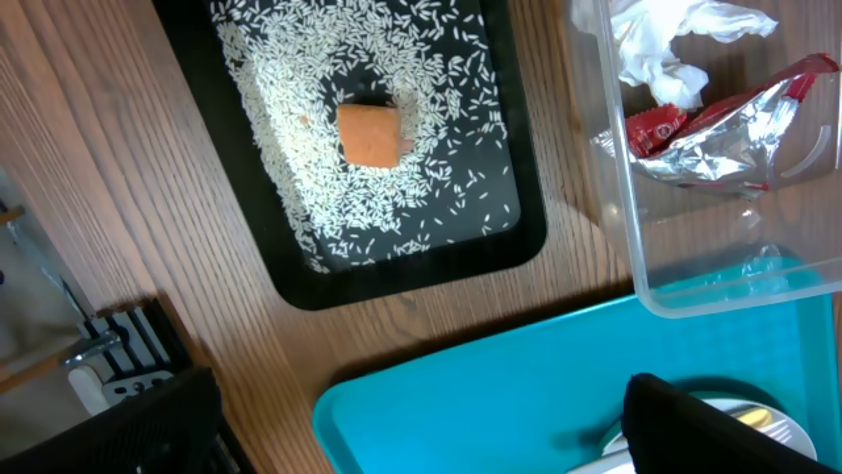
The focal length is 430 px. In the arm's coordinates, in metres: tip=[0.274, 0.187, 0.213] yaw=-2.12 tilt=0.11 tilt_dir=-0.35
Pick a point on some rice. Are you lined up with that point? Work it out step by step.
Rice: at (394, 198)
Where the gripper would land: (428, 180)
Offset right in the picture: about -0.024 m
Offset up in the picture: about -0.014 m
Picture right, in the arm's axes = (cos(yaw), sin(yaw)) = (cos(-2.12), sin(-2.12)) = (-0.522, -0.853)
Picture up, in the arm's axes = (-sin(yaw), cos(yaw)) = (0.853, -0.522)
Move = offset right * picture right + offset up * picture up = -0.024 * (-0.522, -0.853) + (-0.014) * (0.853, -0.522) = (0.001, 0.028) m
New position = tip + move = (0.274, 0.187) + (0.001, 0.028) = (0.275, 0.215) m
Length of the move = sqrt(0.001^2 + 0.028^2) = 0.028 m
Lined up (within 0.02 m)? 0.028 >= 0.02, so no
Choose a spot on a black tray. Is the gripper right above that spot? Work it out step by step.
Black tray: at (512, 250)
Where the gripper would land: (428, 180)
Offset right in the picture: about 0.059 m
Offset up in the picture: about -0.045 m
Picture right, in the arm's axes = (cos(yaw), sin(yaw)) = (cos(-2.12), sin(-2.12)) = (-0.522, -0.853)
Picture up, in the arm's axes = (-sin(yaw), cos(yaw)) = (0.853, -0.522)
Move = offset right * picture right + offset up * picture up = 0.059 * (-0.522, -0.853) + (-0.045) * (0.853, -0.522) = (-0.069, -0.027) m
New position = tip + move = (0.274, 0.187) + (-0.069, -0.027) = (0.205, 0.160) m
Length of the move = sqrt((-0.069)^2 + (-0.027)^2) = 0.074 m
Lined up (within 0.02 m)? 0.074 >= 0.02, so no
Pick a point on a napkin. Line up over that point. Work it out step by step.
Napkin: at (646, 48)
Where the gripper would land: (428, 180)
Offset right in the picture: about 0.115 m
Offset up in the picture: about 0.083 m
Picture right, in the arm's axes = (cos(yaw), sin(yaw)) = (cos(-2.12), sin(-2.12)) = (-0.522, -0.853)
Picture up, in the arm's axes = (-sin(yaw), cos(yaw)) = (0.853, -0.522)
Move = offset right * picture right + offset up * picture up = 0.115 * (-0.522, -0.853) + 0.083 * (0.853, -0.522) = (0.011, -0.141) m
New position = tip + move = (0.274, 0.187) + (0.011, -0.141) = (0.285, 0.046) m
Length of the move = sqrt(0.011^2 + (-0.141)^2) = 0.141 m
Already lined up (within 0.02 m)? 0.141 >= 0.02, so no
